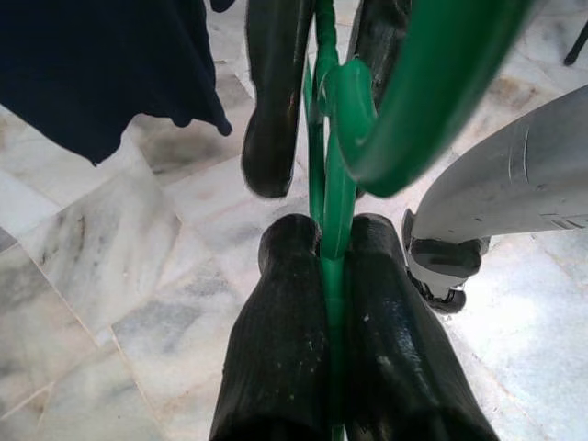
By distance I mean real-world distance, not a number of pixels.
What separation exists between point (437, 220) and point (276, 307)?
0.31m

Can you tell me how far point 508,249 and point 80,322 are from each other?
0.90 metres

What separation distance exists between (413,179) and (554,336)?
2.653 ft

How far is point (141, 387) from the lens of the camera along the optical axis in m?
0.71

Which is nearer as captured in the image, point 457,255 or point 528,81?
point 457,255

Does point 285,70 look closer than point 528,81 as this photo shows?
Yes

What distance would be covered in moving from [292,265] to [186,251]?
0.76 m

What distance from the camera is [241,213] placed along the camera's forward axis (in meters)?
0.81

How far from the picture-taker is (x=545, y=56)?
0.89 m

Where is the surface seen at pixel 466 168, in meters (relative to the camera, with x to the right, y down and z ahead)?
(0.135, -0.043, 0.295)

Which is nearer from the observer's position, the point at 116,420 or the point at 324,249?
the point at 324,249

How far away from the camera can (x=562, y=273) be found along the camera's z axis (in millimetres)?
731

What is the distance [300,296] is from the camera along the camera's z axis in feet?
0.21

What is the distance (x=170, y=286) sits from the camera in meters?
0.78

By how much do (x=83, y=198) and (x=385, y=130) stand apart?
93.9 centimetres

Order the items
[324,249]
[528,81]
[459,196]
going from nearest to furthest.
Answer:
1. [324,249]
2. [459,196]
3. [528,81]

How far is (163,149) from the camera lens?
87.1cm

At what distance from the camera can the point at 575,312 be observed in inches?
27.65

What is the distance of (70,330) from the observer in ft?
2.50

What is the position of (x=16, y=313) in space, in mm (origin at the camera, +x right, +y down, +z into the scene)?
(-599, 195, 782)

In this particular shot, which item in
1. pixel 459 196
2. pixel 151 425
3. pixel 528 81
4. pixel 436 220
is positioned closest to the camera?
pixel 459 196

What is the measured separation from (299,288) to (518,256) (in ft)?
2.67

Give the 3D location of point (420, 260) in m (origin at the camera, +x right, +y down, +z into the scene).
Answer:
(0.131, 0.040, 0.393)
